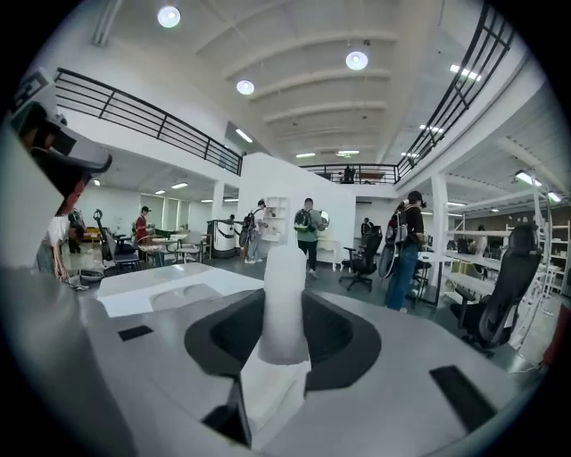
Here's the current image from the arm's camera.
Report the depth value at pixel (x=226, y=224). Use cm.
324.6 centimeters

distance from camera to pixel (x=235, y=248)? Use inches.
143.8 inches

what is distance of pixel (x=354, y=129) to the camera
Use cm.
457.8 centimeters

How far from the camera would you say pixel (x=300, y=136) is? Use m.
5.565 meters

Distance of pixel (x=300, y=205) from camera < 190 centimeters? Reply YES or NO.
NO

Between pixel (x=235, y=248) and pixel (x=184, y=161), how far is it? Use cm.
269.6 centimeters

